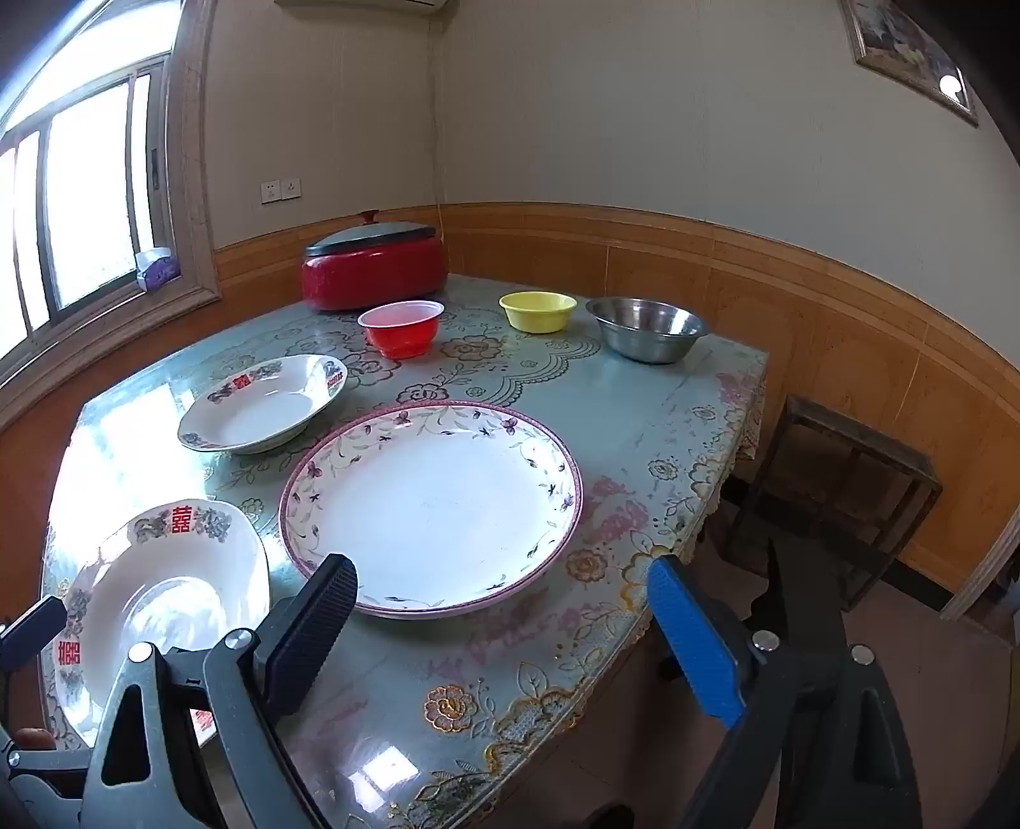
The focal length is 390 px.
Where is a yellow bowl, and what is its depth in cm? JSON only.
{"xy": [536, 312], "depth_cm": 52.6}
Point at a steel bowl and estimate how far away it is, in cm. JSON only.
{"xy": [635, 335], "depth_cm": 44.8}
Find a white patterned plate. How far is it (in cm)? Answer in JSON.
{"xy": [451, 505], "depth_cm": 27.3}
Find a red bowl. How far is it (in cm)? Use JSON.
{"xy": [401, 329], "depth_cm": 45.8}
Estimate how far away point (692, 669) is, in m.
0.077
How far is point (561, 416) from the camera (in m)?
0.381
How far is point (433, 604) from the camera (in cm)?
19.9
